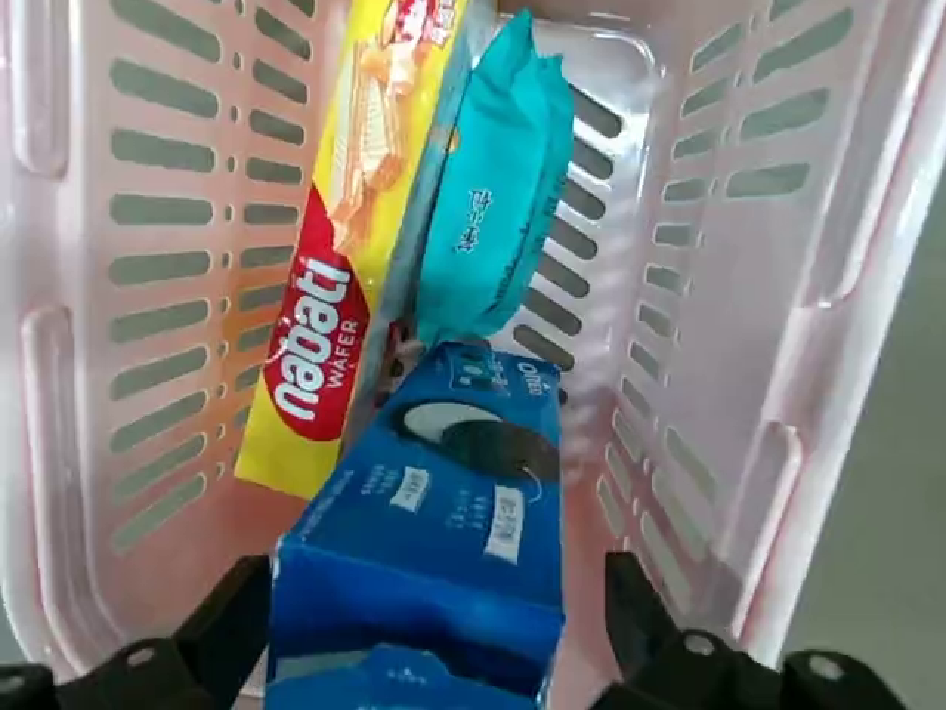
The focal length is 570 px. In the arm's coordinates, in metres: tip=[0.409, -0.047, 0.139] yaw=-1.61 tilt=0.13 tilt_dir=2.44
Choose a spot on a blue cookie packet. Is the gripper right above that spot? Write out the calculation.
Blue cookie packet: pixel (430, 562)
Going straight down, the gripper lands at: (443, 558)
Offset right in the picture ~ 0.003 m
Offset up in the picture ~ 0.021 m
Picture right, in the arm's axes = (cos(yaw), sin(yaw)) = (cos(-1.61), sin(-1.61)) = (-0.039, -0.999)
Picture up, in the arm's axes = (-sin(yaw), cos(yaw)) = (0.999, -0.039)
Move = offset right * picture right + offset up * picture up = 0.003 * (-0.039, -0.999) + 0.021 * (0.999, -0.039) = (0.021, -0.004) m
Goal = tip + move = (0.409, -0.047) + (0.021, -0.004) = (0.430, -0.051) m
Length of the move = sqrt(0.021**2 + (-0.004)**2) = 0.021 m
Lined up (within 0.02 m)? 0.021 >= 0.02, so no
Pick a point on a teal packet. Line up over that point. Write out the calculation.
Teal packet: pixel (495, 206)
Going straight down, the gripper lands at: (443, 558)
Offset right in the picture ~ 0.010 m
Offset up in the picture ~ 0.096 m
Picture right, in the arm's axes = (cos(yaw), sin(yaw)) = (cos(-1.61), sin(-1.61)) = (-0.039, -0.999)
Picture up, in the arm's axes = (-sin(yaw), cos(yaw)) = (0.999, -0.039)
Move = offset right * picture right + offset up * picture up = 0.010 * (-0.039, -0.999) + 0.096 * (0.999, -0.039) = (0.096, -0.014) m
Goal = tip + move = (0.409, -0.047) + (0.096, -0.014) = (0.505, -0.061) m
Length of the move = sqrt(0.096**2 + (-0.014)**2) = 0.097 m
Already lined up (within 0.02 m)? 0.097 >= 0.02, so no
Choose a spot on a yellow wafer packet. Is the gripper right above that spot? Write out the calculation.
Yellow wafer packet: pixel (348, 281)
Going straight down, the gripper lands at: (443, 558)
Offset right in the picture ~ -0.034 m
Offset up in the picture ~ 0.072 m
Picture right, in the arm's axes = (cos(yaw), sin(yaw)) = (cos(-1.61), sin(-1.61)) = (-0.039, -0.999)
Picture up, in the arm's axes = (-sin(yaw), cos(yaw)) = (0.999, -0.039)
Move = offset right * picture right + offset up * picture up = -0.034 * (-0.039, -0.999) + 0.072 * (0.999, -0.039) = (0.073, 0.031) m
Goal = tip + move = (0.409, -0.047) + (0.073, 0.031) = (0.482, -0.016) m
Length of the move = sqrt(0.073**2 + 0.031**2) = 0.079 m
Lined up (within 0.02 m)? 0.079 >= 0.02, so no
